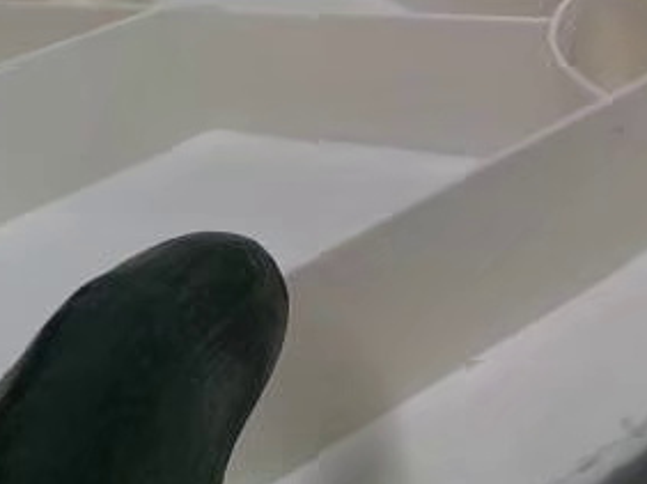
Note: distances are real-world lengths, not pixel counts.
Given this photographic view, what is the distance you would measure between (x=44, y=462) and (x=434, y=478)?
7.2 centimetres

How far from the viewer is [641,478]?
0.280ft

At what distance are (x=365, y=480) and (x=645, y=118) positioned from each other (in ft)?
0.218

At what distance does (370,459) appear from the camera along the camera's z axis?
0.432ft

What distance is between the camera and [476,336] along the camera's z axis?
0.137 meters

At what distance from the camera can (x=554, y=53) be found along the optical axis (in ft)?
0.524

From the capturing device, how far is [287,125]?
0.671 feet

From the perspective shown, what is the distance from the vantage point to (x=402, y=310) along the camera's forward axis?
0.130 m

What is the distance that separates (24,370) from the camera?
0.075 metres

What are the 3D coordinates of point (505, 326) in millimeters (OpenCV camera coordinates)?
(27, 13, 139)

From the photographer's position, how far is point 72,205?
0.684 feet

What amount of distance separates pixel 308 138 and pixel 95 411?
13.9cm

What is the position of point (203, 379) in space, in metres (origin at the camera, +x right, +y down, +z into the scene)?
(-0.010, 0.012, 0.083)

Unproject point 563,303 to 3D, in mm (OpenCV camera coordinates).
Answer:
(37, 10, 142)

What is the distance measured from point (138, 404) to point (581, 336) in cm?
8.2

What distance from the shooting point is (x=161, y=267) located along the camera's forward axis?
89mm

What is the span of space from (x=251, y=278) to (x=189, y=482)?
0.079 feet
